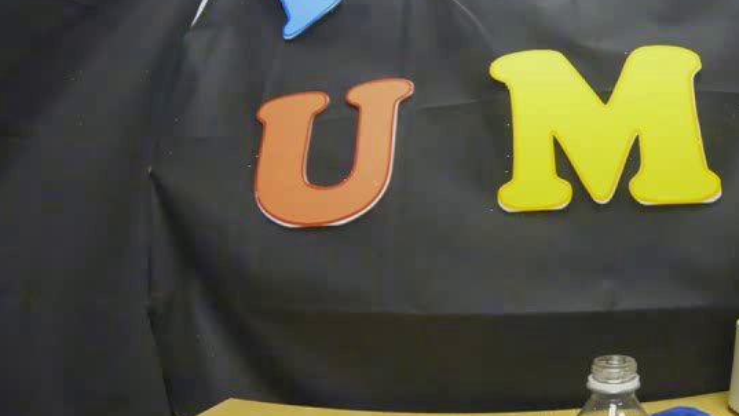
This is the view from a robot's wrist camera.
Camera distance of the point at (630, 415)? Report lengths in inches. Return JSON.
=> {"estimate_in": 6.8}
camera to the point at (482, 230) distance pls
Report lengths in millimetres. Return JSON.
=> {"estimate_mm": 576}
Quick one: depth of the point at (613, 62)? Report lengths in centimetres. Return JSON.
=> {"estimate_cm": 54.5}
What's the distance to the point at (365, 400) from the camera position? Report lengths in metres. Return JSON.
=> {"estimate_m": 0.609}
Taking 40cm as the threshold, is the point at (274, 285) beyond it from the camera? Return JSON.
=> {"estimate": true}
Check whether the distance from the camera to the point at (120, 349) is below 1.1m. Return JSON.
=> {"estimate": true}
